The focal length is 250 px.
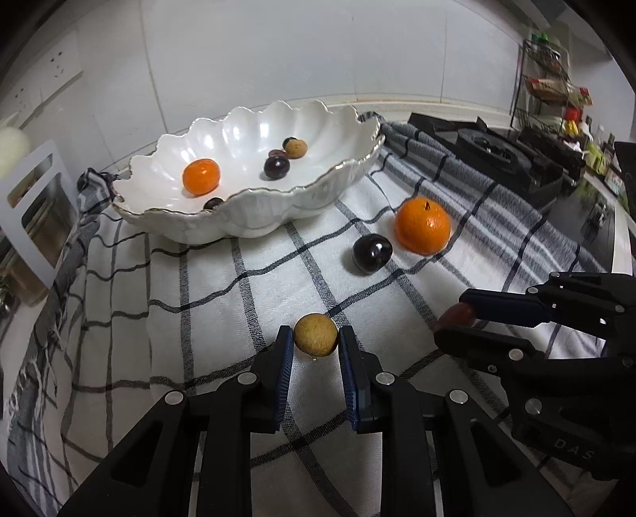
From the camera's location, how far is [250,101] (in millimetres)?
312

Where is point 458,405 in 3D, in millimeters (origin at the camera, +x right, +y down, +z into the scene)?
(46, 43, 59)

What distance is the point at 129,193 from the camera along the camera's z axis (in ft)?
0.589

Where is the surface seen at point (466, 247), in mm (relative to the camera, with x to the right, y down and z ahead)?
(133, -20, 186)

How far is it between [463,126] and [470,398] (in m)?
0.401

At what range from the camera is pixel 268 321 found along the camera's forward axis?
15.3cm

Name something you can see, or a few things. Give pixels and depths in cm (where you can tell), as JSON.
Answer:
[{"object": "gas stove", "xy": [497, 155], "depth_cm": 21.9}, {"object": "white scalloped bowl", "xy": [258, 215], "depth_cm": 14.5}, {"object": "tan round longan", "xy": [315, 334], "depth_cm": 11.2}, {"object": "spice rack", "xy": [553, 92]}]

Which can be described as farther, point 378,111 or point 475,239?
point 378,111

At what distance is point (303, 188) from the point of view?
144mm

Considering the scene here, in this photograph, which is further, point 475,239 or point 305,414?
point 475,239

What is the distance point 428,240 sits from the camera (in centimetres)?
16.5

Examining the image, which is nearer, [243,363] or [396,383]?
[396,383]

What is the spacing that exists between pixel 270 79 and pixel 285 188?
0.229m

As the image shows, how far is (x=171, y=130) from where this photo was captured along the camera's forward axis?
0.942 ft

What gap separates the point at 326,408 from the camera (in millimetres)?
117

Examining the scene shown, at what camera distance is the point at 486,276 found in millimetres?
164

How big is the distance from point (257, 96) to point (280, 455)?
0.434m

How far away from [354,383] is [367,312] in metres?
0.080
